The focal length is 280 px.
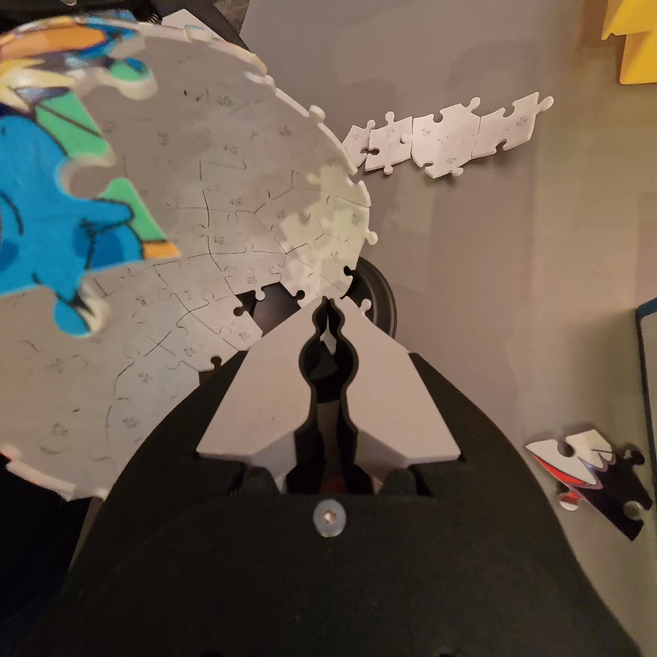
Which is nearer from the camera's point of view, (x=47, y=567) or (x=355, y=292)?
(x=355, y=292)

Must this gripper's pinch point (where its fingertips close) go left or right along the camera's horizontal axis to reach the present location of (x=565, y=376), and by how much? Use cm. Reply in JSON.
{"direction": "right", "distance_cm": 10.2}

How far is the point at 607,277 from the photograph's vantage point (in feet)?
0.405

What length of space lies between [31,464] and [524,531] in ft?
0.357

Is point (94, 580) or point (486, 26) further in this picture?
point (486, 26)

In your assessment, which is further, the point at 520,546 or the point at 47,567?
the point at 47,567

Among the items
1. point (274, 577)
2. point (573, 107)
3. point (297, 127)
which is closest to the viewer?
point (274, 577)

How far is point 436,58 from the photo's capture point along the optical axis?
0.606 ft

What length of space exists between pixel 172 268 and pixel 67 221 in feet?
0.224

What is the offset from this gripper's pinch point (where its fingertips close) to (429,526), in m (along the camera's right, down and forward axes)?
(0.017, 0.050, -0.104)

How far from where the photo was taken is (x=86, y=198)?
60mm

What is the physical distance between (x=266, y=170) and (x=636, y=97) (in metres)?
0.190

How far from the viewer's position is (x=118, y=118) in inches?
2.70

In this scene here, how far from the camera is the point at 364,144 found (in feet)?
0.596

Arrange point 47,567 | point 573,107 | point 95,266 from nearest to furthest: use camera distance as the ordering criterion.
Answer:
point 95,266
point 573,107
point 47,567

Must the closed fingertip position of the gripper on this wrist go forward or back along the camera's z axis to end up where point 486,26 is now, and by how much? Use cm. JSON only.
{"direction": "forward", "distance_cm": 2.7}

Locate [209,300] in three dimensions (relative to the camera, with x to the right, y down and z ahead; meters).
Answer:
(-0.059, -0.014, 0.137)

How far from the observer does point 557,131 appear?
14.7cm

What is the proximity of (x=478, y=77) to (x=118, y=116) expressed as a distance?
20.5 cm

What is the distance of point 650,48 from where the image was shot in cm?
12.3

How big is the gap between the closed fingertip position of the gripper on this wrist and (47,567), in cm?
24.5

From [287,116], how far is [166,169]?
4.5 centimetres

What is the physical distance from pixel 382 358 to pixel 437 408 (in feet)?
0.079

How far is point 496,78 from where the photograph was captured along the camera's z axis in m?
0.167

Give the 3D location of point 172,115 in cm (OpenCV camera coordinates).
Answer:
(-4.5, -6.2, 8.0)

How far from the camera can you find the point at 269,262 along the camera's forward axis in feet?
0.490

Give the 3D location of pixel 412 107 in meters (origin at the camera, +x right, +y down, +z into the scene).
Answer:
(0.055, -0.145, 0.181)
